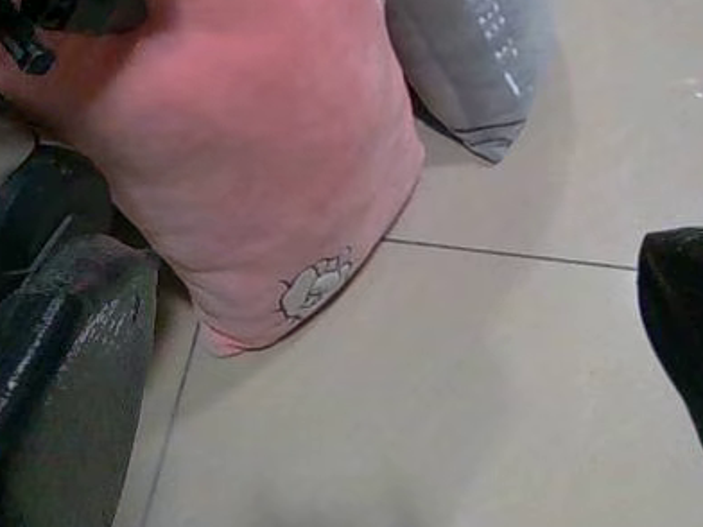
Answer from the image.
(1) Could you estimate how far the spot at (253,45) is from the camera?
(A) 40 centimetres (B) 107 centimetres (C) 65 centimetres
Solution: A
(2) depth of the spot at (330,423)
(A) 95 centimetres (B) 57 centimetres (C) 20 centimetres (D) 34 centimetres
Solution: B
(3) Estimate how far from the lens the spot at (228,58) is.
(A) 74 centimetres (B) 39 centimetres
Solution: B
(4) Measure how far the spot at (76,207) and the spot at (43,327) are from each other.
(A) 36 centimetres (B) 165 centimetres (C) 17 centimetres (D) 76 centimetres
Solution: A
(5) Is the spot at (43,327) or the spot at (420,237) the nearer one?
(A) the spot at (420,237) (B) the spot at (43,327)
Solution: B
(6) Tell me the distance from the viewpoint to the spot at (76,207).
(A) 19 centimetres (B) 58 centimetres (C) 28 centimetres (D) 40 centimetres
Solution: D
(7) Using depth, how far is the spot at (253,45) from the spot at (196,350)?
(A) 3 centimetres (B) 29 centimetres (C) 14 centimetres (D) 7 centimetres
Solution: B
